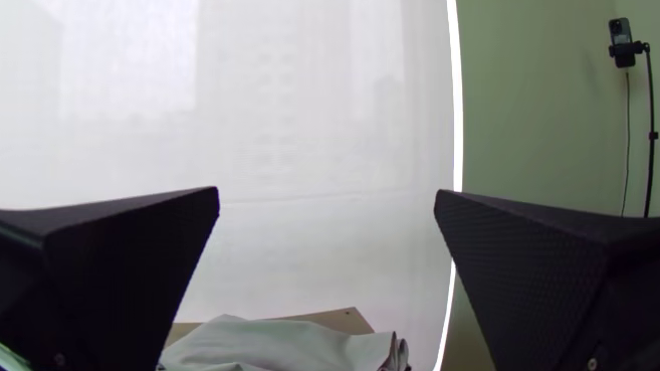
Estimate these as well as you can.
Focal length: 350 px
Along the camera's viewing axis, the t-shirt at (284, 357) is 42.8 cm out.
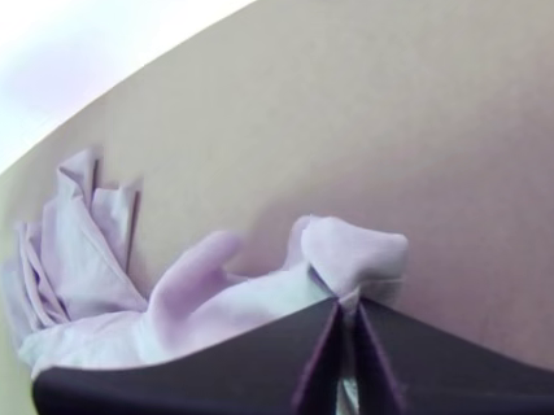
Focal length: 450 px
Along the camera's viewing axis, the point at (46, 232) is 44.6 cm out.
